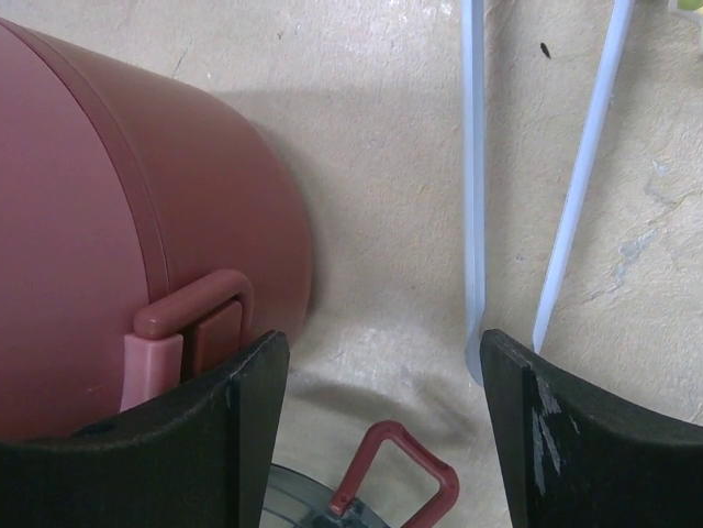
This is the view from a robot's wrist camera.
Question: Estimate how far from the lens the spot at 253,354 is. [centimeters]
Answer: About 12.7 cm.

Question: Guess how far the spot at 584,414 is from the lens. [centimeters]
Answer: About 8.2 cm.

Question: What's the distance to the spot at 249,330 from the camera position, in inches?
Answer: About 5.6 in.

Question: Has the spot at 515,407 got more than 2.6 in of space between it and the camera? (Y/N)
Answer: Y.

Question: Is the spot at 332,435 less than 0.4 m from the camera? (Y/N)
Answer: Y.

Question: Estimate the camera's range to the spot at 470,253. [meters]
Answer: About 0.170 m.

